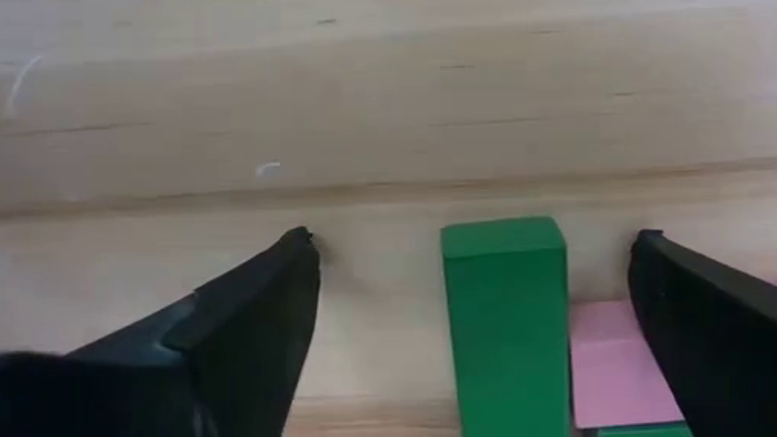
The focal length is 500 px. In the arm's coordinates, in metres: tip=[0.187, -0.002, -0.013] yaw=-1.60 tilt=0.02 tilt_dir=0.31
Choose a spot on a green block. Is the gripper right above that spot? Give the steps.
Green block: at (505, 254)
Where the gripper would land: (478, 251)
Error right in the picture: about 0.005 m
Error up in the picture: about 0.006 m
Picture right, in the arm's axes = (cos(yaw), sin(yaw)) = (cos(-1.60), sin(-1.60)) = (-0.029, -1.000)
Picture up, in the arm's axes = (-sin(yaw), cos(yaw)) = (1.000, -0.029)
Move = error right * picture right + error up * picture up = 0.005 * (-0.029, -1.000) + 0.006 * (1.000, -0.029) = (0.006, -0.005) m
Target = tip + move = (0.187, -0.002) + (0.006, -0.005) = (0.193, -0.007) m
Distance to move = sqrt(0.006^2 + (-0.005)^2) = 0.008 m
Lined up (within 0.02 m)? 0.008 < 0.02, so yes
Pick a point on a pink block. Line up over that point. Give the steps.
Pink block: at (620, 391)
Where the gripper would land: (478, 251)
Error right in the picture: about 0.030 m
Error up in the picture: about -0.025 m
Picture right, in the arm's axes = (cos(yaw), sin(yaw)) = (cos(-1.60), sin(-1.60)) = (-0.029, -1.000)
Picture up, in the arm's axes = (-sin(yaw), cos(yaw)) = (1.000, -0.029)
Move = error right * picture right + error up * picture up = 0.030 * (-0.029, -1.000) + (-0.025) * (1.000, -0.029) = (-0.026, -0.029) m
Target = tip + move = (0.187, -0.002) + (-0.026, -0.029) = (0.161, -0.031) m
Distance to move = sqrt((-0.026)^2 + (-0.029)^2) = 0.039 m
Lined up already (within 0.02 m)? 0.039 >= 0.02, so no
